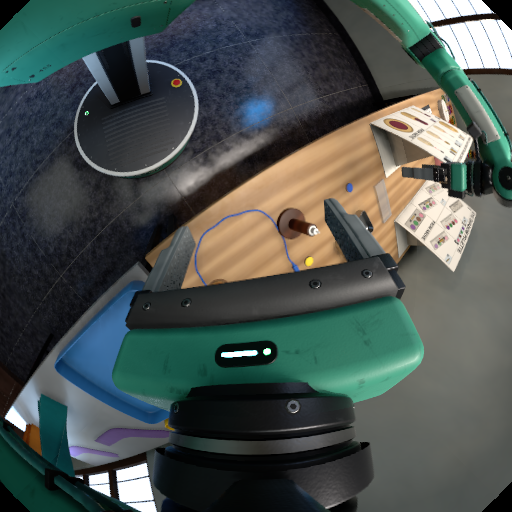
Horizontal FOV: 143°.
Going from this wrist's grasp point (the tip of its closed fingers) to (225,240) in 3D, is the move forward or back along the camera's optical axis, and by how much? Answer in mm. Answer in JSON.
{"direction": "forward", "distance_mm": 253}

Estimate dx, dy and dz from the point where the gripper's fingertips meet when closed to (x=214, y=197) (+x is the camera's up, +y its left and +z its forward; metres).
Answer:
(0.308, 0.238, 0.966)

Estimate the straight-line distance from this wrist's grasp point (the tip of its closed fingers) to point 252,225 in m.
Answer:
0.27

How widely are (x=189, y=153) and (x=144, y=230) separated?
19.41 inches

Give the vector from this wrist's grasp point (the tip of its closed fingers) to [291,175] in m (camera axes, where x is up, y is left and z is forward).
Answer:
(0.151, -0.079, 0.265)

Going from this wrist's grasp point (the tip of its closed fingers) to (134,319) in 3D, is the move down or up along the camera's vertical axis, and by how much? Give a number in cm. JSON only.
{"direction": "down", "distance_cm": 5.5}

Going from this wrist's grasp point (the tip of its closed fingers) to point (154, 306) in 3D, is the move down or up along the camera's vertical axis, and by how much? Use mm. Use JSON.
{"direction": "down", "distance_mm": 49}

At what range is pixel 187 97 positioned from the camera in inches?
26.40

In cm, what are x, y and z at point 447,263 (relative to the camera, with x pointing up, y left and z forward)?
(-2.6, -67.2, 49.9)

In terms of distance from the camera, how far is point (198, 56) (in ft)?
2.57

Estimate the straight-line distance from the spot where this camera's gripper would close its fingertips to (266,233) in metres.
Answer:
0.29

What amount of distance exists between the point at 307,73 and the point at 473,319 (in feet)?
5.68

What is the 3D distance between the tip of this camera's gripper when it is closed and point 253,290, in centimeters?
9.6

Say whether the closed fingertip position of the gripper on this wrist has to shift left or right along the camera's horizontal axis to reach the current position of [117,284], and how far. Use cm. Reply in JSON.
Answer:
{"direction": "left", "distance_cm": 28.0}

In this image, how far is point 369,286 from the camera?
2.55 inches

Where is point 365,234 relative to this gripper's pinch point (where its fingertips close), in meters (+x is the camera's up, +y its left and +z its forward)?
(-0.015, -0.063, -0.057)

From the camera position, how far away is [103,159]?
61.9 centimetres

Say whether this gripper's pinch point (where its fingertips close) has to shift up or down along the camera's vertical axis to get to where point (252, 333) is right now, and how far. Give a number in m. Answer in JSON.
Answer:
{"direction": "down", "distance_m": 0.051}

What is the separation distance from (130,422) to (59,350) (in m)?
0.38

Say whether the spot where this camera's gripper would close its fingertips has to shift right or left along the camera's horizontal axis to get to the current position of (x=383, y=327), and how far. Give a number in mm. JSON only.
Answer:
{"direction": "right", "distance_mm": 38}
